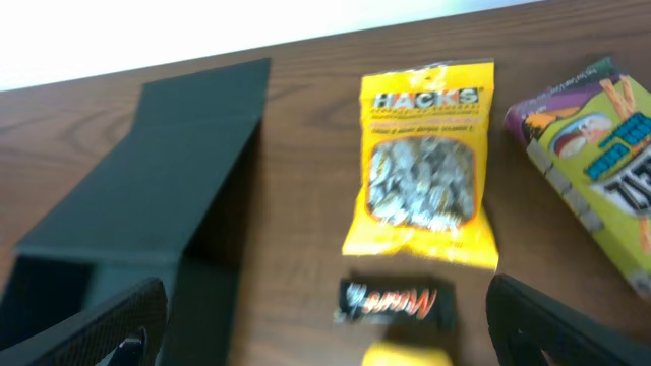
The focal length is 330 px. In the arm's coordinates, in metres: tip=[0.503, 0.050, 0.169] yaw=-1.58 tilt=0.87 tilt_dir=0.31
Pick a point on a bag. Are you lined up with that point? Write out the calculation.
Bag: at (425, 105)
Spot straight below the gripper: (400, 309)
Error right in the picture ≈ 0.034 m
Error up in the picture ≈ 0.162 m
Picture right, in the arm's axes = (cos(yaw), sin(yaw)) = (cos(-1.58), sin(-1.58)) = (-0.009, -1.000)
Picture up, in the arm's axes = (-sin(yaw), cos(yaw)) = (1.000, -0.009)
Move = error right × picture right + error up × picture up = 0.034 × (-0.009, -1.000) + 0.162 × (1.000, -0.009) = (0.162, -0.035) m
Goal = tip + move = (0.503, 0.050) + (0.162, -0.035) = (0.665, 0.015) m
Distance to move = √(0.162² + (-0.035)²) = 0.166 m
Lined up (within 0.02 m)? 0.166 ≥ 0.02, so no
